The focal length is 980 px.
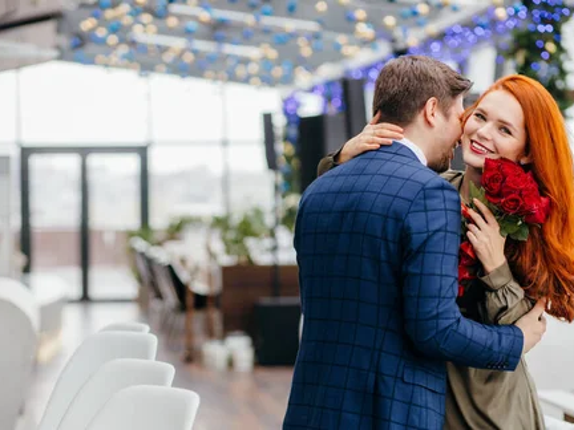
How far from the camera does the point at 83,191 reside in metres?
16.3

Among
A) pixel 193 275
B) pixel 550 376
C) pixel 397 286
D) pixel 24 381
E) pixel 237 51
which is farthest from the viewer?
pixel 237 51

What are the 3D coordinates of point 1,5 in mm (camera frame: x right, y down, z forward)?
(-3660, -2687, 12665)

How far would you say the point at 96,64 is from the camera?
16.4 metres

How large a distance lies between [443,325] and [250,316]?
26.1ft

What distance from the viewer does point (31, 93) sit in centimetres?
1630

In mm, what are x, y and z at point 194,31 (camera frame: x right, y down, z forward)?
(-1247, -2485, 13278)

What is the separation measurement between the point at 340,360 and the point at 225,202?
50.3 ft

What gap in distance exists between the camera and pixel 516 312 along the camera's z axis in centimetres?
193

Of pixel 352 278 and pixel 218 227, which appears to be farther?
pixel 218 227

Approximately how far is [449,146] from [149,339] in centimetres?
106

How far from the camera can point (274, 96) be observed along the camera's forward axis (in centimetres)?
1771

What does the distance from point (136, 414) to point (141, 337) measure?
0.92 metres

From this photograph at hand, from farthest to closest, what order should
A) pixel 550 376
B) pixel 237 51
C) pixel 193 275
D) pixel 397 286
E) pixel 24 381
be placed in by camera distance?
pixel 237 51 > pixel 193 275 > pixel 24 381 > pixel 550 376 > pixel 397 286

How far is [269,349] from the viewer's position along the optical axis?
9.03 metres

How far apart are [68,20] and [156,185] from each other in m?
3.67

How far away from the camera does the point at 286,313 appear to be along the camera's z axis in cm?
893

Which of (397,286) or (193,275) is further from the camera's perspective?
(193,275)

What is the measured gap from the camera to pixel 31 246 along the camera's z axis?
16.2 metres

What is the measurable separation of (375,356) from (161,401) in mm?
418

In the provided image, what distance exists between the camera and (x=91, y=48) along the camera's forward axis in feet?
50.4

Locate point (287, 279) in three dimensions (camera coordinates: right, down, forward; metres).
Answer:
(0.01, 0.63, 9.64)

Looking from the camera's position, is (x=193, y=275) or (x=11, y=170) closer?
(x=193, y=275)
